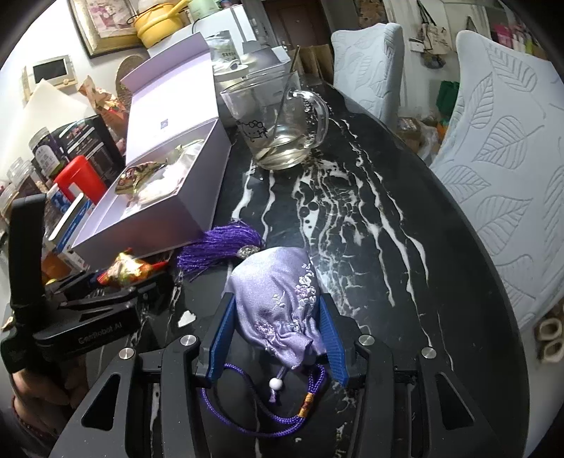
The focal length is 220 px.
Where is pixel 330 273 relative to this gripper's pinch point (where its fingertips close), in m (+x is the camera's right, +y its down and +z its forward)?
(0.036, -0.014, 0.018)

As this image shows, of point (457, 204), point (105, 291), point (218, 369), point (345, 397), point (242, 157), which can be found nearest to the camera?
point (218, 369)

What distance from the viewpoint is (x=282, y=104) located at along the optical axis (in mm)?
185

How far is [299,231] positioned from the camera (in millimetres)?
181

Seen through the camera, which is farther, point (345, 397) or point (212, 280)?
point (212, 280)

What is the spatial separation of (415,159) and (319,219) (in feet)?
0.479

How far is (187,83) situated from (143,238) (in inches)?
13.32

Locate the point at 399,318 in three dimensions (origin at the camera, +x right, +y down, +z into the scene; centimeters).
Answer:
(7.5, 4.8, 11.2)

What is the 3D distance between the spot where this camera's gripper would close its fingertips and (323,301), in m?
0.031

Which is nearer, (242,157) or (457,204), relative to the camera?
(457,204)

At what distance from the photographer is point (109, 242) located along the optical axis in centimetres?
20.2

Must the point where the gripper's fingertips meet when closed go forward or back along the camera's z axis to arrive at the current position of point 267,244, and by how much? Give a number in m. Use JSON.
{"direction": "forward", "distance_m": 0.052}

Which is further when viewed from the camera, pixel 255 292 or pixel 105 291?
pixel 105 291

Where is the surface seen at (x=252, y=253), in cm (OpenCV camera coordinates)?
(-1.9, 1.0, 16.3)

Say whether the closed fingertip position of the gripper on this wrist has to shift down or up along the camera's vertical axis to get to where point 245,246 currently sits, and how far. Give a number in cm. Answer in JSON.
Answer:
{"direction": "up", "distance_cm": 3.1}

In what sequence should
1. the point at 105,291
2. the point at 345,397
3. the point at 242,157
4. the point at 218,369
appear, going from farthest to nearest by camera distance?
the point at 242,157 → the point at 105,291 → the point at 345,397 → the point at 218,369

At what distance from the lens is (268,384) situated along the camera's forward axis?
0.355 feet

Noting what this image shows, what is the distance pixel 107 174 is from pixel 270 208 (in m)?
0.448

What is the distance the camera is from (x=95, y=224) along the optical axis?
0.259m

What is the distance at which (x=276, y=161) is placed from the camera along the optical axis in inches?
9.47

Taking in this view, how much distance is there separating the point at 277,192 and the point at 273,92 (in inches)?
4.11

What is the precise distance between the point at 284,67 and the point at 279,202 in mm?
387

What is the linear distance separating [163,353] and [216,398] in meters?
0.076

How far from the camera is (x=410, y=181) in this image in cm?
18.1

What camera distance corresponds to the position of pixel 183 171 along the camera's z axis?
0.285 m

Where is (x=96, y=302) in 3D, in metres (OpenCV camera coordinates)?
(-0.131, 0.045, 0.112)

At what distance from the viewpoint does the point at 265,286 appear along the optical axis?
112 mm
